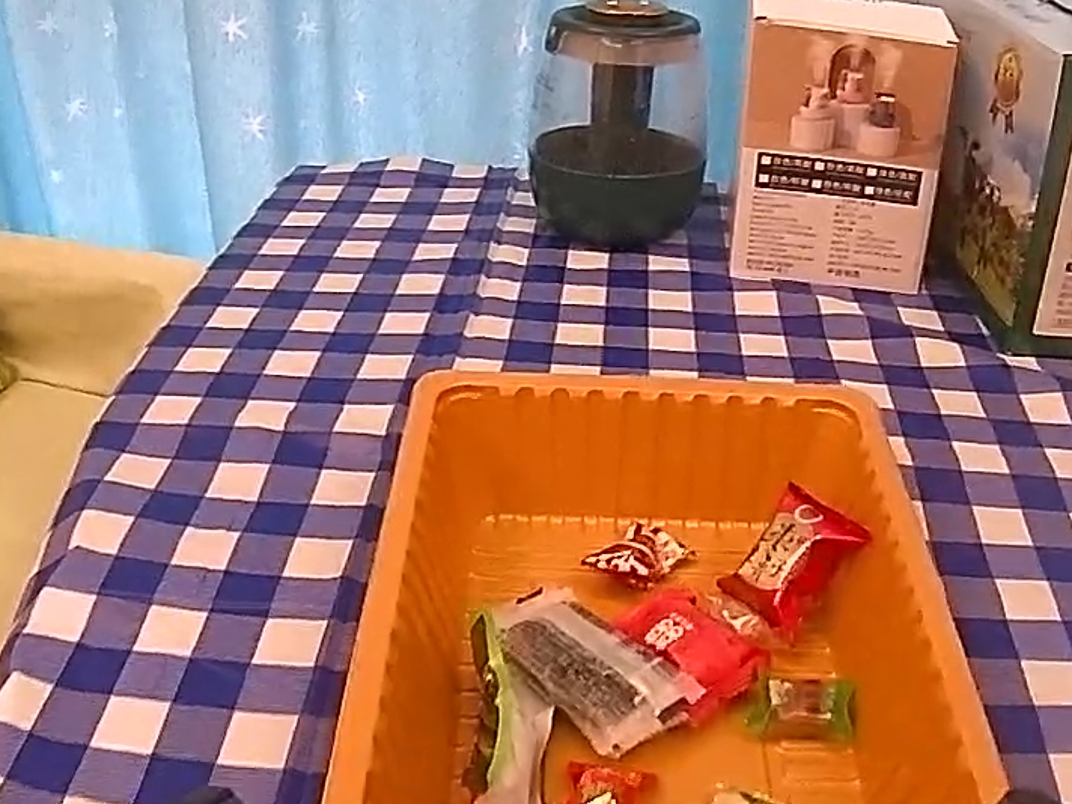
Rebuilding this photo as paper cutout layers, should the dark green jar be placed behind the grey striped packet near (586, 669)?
yes
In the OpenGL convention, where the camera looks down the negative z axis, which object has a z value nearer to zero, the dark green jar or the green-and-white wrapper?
the green-and-white wrapper
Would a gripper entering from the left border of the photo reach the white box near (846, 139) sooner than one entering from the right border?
no
